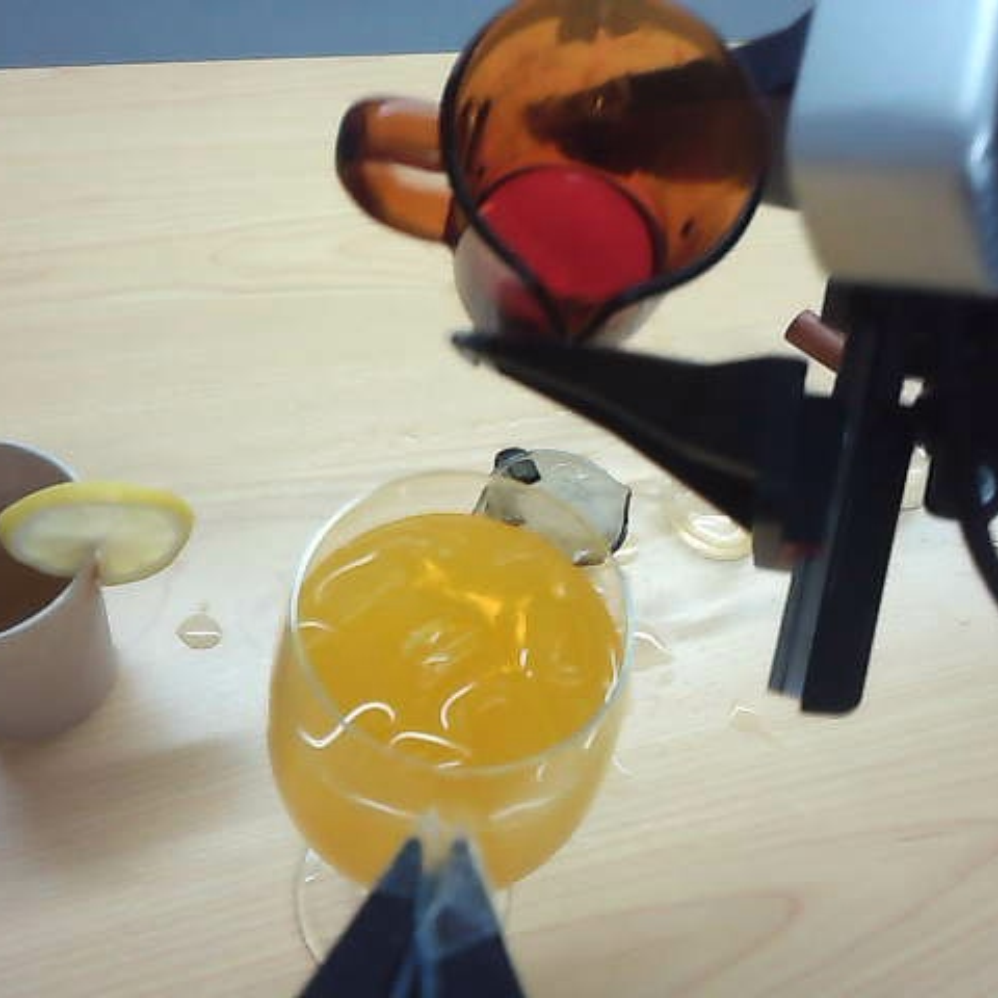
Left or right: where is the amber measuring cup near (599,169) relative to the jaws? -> From what I can see, right.
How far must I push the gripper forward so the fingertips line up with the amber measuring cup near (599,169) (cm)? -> Around 14.2 cm forward.
